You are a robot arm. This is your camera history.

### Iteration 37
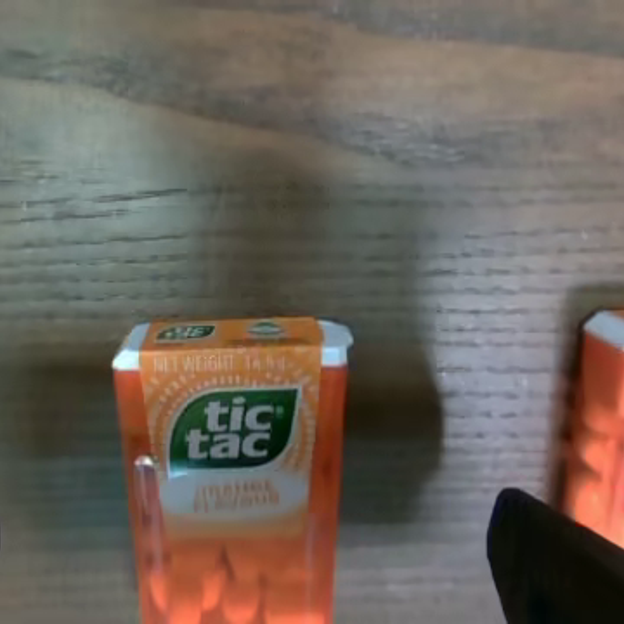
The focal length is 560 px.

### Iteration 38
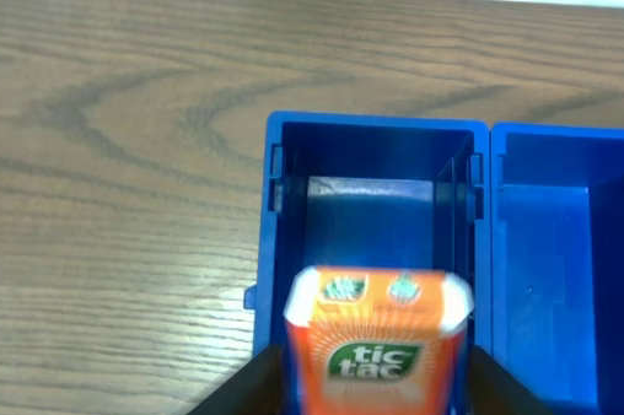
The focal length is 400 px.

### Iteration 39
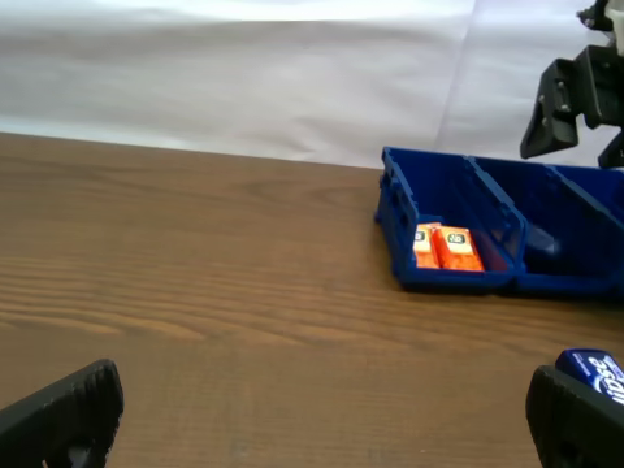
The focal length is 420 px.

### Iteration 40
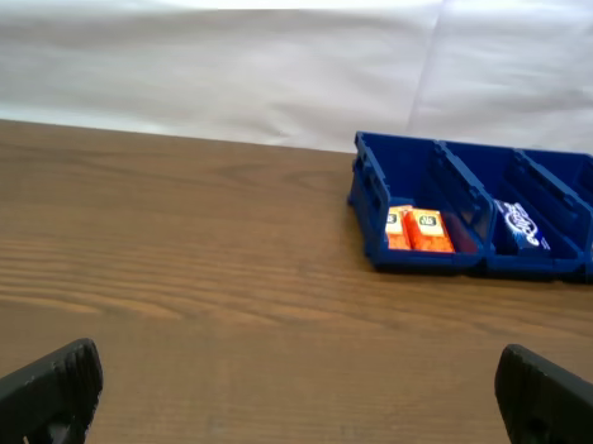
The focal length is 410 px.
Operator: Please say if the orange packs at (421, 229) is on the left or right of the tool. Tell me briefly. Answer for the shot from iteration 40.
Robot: right
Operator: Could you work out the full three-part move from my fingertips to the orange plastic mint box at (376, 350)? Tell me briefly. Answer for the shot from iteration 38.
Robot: Estimate: 0.002m right, 0.019m up and 0.013m back.
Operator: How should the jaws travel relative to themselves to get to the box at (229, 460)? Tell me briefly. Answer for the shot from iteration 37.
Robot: 0.001m left, 0.011m up and 0.003m forward, gripper frame.
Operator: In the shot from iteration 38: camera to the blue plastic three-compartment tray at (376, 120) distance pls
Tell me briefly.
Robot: Somewhere near 0.179m.
